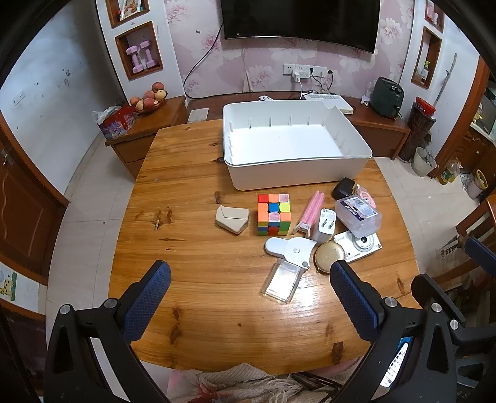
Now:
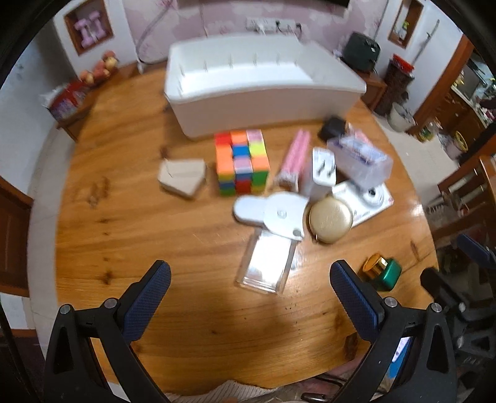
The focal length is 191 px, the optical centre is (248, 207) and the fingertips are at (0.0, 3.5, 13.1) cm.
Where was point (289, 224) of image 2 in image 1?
[300, 258]
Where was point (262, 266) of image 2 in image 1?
[278, 284]
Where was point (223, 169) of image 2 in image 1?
[261, 219]
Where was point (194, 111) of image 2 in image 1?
[243, 173]
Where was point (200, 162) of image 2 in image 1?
[246, 211]
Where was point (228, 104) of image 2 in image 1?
[267, 171]
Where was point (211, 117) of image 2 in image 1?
[255, 178]
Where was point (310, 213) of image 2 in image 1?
[316, 252]
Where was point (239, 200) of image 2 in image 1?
[269, 239]
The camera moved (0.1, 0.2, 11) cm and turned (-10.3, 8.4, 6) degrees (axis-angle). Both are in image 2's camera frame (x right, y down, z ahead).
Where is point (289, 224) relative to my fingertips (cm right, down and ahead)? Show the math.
Match in image 1: (300, 258)
Lens distortion: too large to triangulate
Depth ≈ 20.2 cm
Right of the camera ≈ 4.5 cm
Down from the camera ≈ 1.9 cm
Offset = (right, down, depth) - fingertips = (4.5, 1.9, 20.2) - (0.0, 3.5, 13.1) = (4.5, -1.6, 7.1) cm
Between the fingers? no
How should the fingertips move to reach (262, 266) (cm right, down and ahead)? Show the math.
Match in image 1: (278, 284)
Lens distortion: too large to triangulate
Depth ≈ 19.8 cm
Right of the camera ≈ 1.5 cm
Down from the camera ≈ 6.4 cm
Offset = (right, down, depth) - fingertips = (1.5, 6.4, 19.8) - (0.0, 3.5, 13.1) = (1.5, 2.9, 6.7) cm
Between the fingers? no
